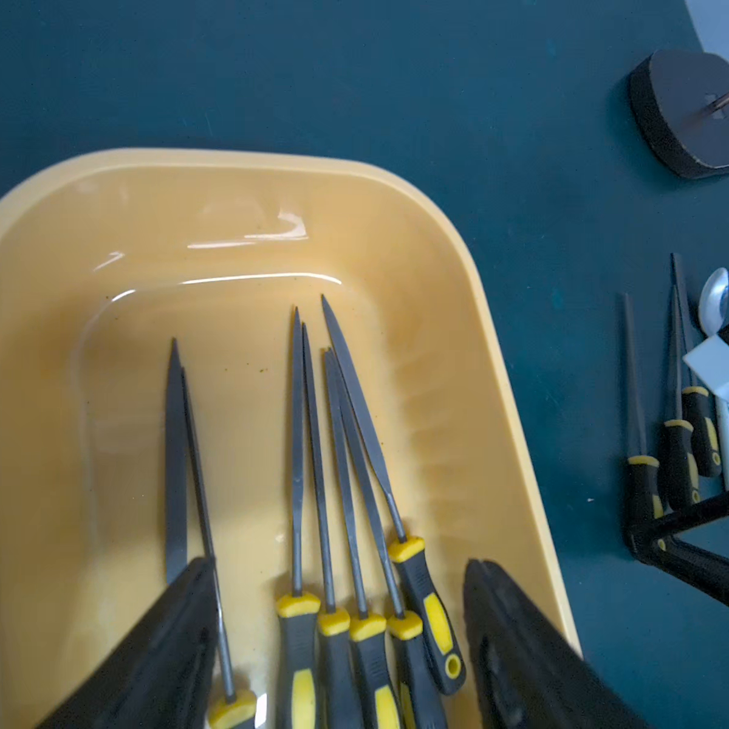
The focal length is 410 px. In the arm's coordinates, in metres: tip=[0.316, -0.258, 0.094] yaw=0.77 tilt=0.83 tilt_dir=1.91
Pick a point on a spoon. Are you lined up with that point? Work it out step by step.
Spoon: at (714, 294)
Going straight down, the gripper lands at: (265, 537)
Offset right in the image ≈ 0.357 m
Offset up in the image ≈ 0.153 m
Image right, in the arm's axes = (cos(yaw), sin(yaw)) = (cos(0.77), sin(0.77)) = (0.718, 0.696)
Image up, in the arm's axes = (-sin(yaw), cos(yaw)) = (-0.696, 0.718)
Move = offset right × image right + offset up × image up = 0.357 × (0.718, 0.696) + 0.153 × (-0.696, 0.718) = (0.150, 0.358) m
New position = tip + move = (0.316, -0.258) + (0.150, 0.358) = (0.466, 0.100) m
Length of the move = √(0.150² + 0.358²) = 0.388 m
Lined up (within 0.02 m)? 0.388 ≥ 0.02, so no
